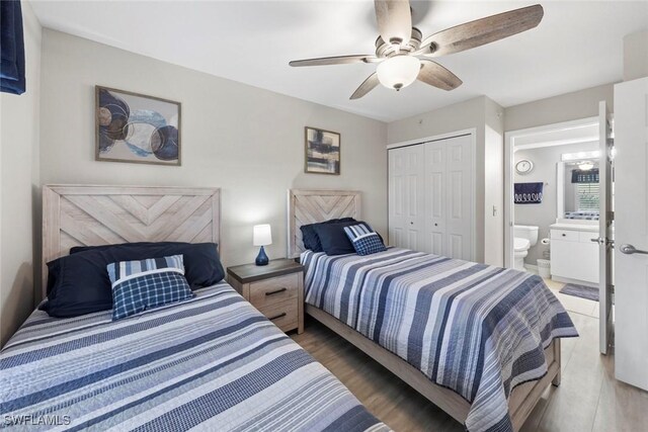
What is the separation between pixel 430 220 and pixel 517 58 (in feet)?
6.32

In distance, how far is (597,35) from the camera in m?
1.92

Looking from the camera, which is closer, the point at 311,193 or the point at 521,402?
the point at 521,402

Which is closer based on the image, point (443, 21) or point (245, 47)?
point (443, 21)

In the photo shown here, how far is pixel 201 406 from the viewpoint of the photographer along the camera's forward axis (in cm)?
79

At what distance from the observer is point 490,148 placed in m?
3.11

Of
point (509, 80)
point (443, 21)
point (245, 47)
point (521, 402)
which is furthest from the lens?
point (509, 80)

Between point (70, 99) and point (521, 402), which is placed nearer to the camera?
point (521, 402)

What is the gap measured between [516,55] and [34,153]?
3601 mm

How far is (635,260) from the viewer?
5.95 feet

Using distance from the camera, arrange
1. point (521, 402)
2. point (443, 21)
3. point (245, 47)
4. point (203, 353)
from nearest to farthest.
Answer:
point (203, 353) < point (521, 402) < point (443, 21) < point (245, 47)

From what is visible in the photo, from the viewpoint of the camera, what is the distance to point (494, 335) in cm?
135

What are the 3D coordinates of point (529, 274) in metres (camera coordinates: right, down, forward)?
(1.46, 0.42, 1.91)

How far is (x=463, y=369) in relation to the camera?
1406 millimetres

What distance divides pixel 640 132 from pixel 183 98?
3418 mm

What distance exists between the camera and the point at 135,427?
725mm

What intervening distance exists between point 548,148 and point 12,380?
624 centimetres

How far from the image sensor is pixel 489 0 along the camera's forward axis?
1587 mm

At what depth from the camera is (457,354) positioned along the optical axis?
1.44 m

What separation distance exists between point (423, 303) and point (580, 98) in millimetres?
2998

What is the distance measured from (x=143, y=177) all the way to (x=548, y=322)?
122 inches

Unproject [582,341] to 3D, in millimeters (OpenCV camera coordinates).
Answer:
(2306, 1119, 2393)

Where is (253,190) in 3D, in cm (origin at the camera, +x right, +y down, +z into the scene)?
(-73, -26, 279)
